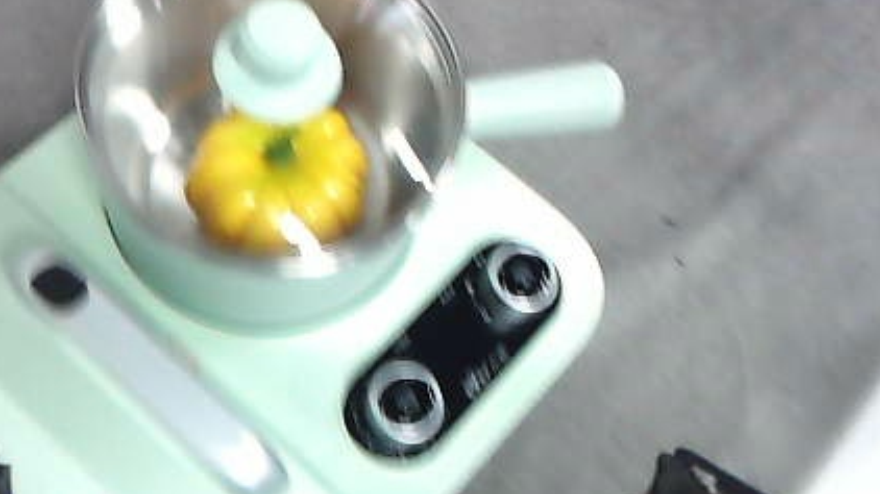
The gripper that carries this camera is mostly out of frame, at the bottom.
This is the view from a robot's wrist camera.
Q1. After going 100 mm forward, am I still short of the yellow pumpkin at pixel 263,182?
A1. yes

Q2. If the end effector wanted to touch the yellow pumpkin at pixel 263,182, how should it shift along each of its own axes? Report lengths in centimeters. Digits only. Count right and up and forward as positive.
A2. -3.2, -3.9, 28.1

